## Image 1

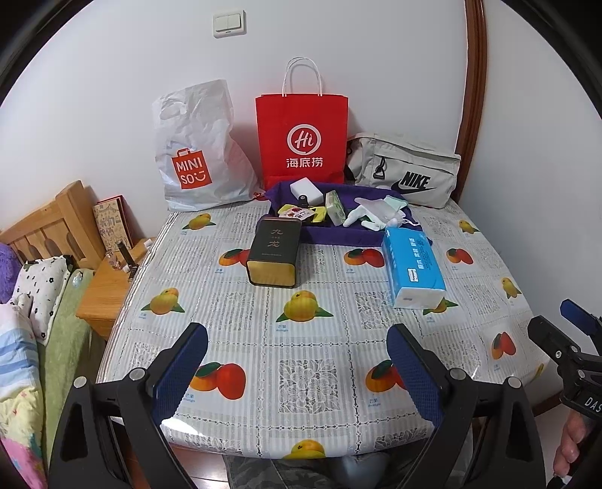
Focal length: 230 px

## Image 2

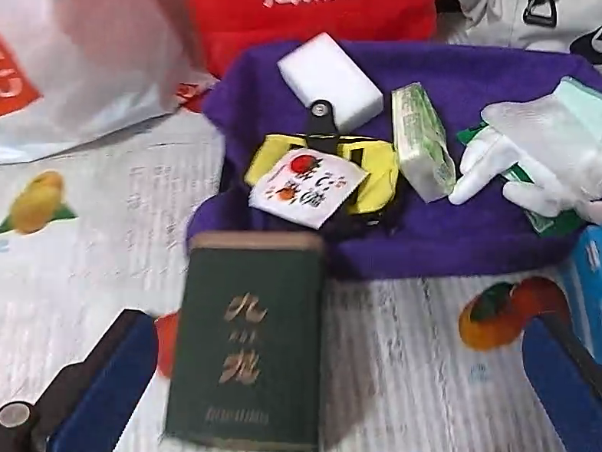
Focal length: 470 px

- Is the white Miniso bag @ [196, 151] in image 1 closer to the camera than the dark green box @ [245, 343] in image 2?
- Nope
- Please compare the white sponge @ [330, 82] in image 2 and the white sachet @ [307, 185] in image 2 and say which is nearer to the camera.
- The white sachet
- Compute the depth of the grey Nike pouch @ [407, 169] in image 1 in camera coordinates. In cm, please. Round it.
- 55 cm
